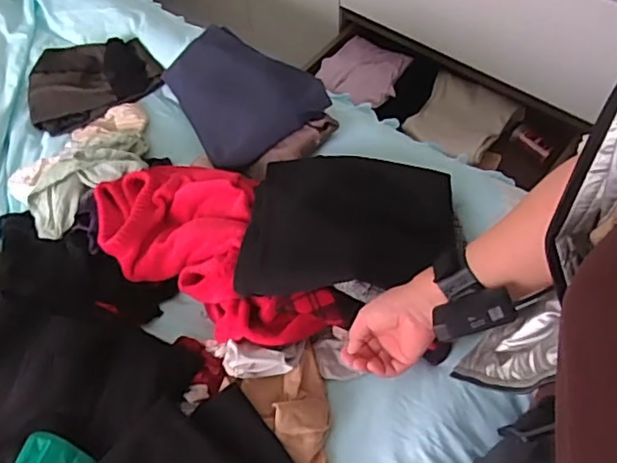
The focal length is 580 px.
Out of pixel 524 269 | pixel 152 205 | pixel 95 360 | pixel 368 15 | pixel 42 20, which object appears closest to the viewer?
pixel 524 269

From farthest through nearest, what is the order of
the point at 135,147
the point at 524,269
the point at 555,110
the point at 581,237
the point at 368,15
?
the point at 368,15, the point at 555,110, the point at 135,147, the point at 524,269, the point at 581,237

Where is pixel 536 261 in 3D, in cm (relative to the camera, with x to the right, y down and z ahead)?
(19.9, 2.6, 50.9)

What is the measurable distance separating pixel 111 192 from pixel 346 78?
92.5 cm

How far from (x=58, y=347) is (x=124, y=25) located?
81.5 cm

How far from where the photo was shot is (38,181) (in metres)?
1.001

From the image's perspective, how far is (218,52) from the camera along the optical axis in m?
1.134

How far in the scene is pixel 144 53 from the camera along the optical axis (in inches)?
48.81

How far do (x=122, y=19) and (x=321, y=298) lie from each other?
87.2 centimetres

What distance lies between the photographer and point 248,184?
0.956m

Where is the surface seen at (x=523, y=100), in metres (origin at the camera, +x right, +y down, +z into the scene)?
(0.608, -0.370, 1.650)

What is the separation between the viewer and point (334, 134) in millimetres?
1019

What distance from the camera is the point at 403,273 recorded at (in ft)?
2.866

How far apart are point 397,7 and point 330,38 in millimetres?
301

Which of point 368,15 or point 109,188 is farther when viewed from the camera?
point 368,15

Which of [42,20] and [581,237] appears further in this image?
[42,20]

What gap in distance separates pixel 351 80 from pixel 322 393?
1.096m

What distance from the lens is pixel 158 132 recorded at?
116.1 cm

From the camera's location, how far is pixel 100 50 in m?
1.222

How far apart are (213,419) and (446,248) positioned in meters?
0.424

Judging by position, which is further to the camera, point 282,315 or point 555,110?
point 555,110

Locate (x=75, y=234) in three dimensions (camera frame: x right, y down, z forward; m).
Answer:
(-0.378, 0.005, 0.949)

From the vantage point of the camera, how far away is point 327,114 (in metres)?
1.023
